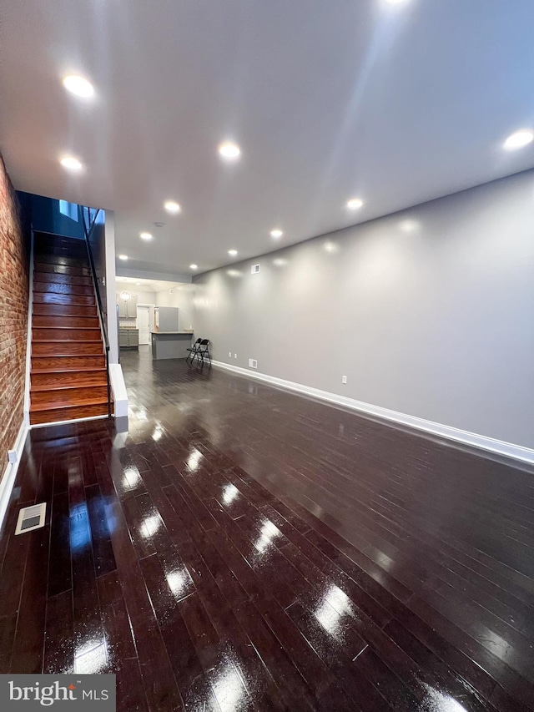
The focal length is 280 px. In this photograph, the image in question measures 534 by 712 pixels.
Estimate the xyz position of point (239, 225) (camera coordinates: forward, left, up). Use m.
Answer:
(4.30, 0.42, 2.04)

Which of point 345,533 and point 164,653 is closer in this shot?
point 164,653

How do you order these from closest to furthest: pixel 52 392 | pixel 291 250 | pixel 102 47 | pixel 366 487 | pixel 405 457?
1. pixel 102 47
2. pixel 366 487
3. pixel 405 457
4. pixel 52 392
5. pixel 291 250

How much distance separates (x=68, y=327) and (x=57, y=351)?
0.55 m

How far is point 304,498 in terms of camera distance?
2104 millimetres

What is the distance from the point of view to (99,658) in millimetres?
1062

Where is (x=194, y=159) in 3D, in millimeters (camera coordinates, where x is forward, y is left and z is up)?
(2547, 668, 1815)

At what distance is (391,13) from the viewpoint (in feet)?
4.32

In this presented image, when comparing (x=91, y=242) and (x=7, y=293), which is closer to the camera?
(x=7, y=293)

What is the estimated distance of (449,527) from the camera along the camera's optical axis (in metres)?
1.86

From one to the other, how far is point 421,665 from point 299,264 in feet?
16.7

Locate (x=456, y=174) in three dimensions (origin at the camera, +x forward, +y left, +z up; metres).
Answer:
(2.70, -1.86, 1.78)

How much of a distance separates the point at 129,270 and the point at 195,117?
6.94m

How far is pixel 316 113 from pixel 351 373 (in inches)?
130

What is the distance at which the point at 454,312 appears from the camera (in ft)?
10.4

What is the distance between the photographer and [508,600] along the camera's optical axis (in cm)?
138

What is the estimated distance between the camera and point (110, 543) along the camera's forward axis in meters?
1.63

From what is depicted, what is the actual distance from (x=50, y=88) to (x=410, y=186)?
10.4 feet

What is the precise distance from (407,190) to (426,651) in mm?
3720

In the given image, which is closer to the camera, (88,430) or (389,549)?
(389,549)

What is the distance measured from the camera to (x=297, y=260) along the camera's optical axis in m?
5.24

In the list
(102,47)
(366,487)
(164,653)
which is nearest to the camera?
(164,653)

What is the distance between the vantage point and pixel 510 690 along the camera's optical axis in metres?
1.02
